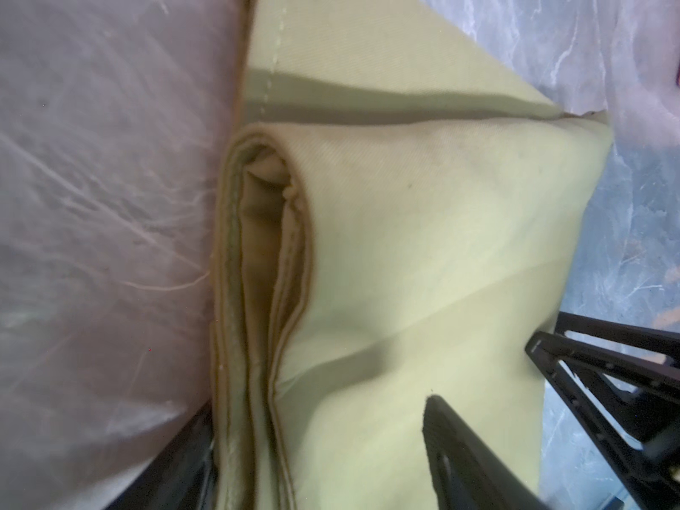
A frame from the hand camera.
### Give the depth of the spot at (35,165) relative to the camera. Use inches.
2.4

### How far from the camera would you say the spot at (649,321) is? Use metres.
0.364

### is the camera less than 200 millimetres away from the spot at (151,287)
yes

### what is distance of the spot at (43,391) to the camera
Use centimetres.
7.0

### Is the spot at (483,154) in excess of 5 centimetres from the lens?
yes

